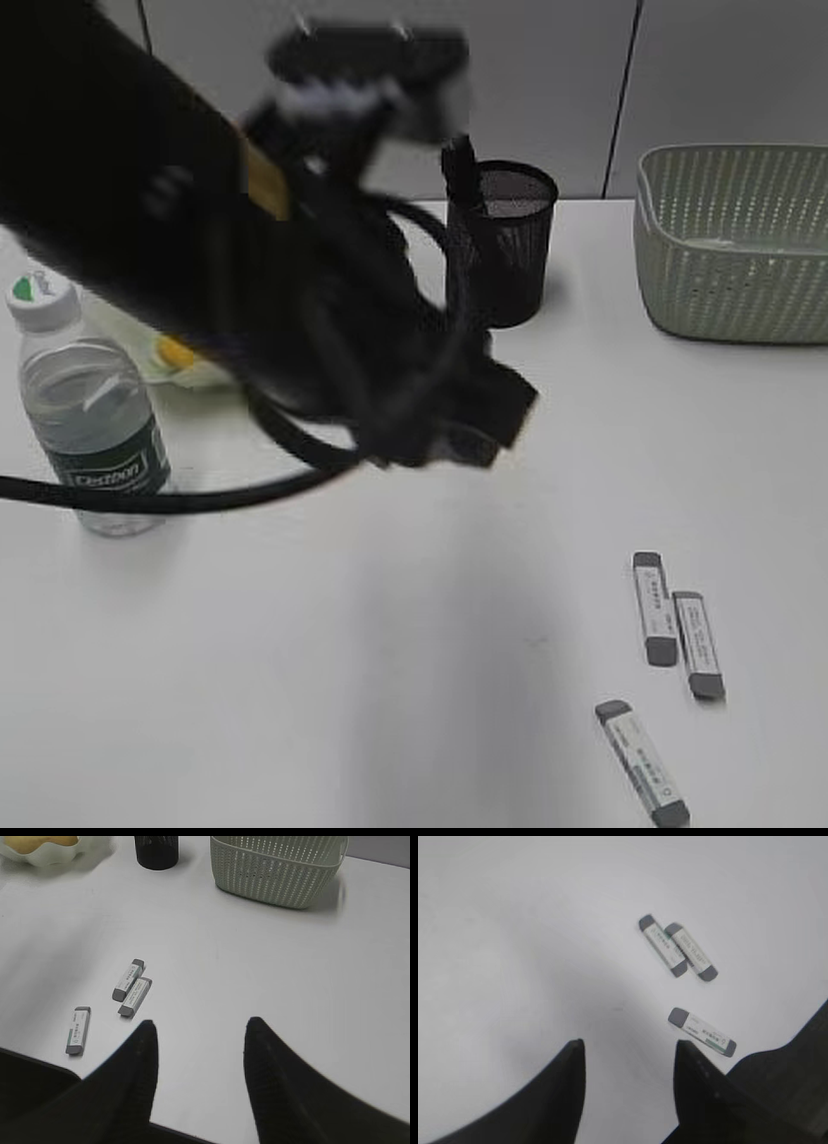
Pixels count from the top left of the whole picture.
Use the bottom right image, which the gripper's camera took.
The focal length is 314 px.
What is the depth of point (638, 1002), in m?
0.29
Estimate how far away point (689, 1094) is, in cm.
9.7
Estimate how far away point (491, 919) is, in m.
0.27
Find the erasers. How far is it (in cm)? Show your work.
Position in the image: (663, 945)
Edges: (642, 917), (684, 972)
Size in the image = √((684 − 642)² + (972 − 917)²) = 69 px
True size ≈ 6.5 cm
Distance from the camera = focal length × true size ÷ size in the image = 314 × 6.5 ÷ 69 = 29.6 cm
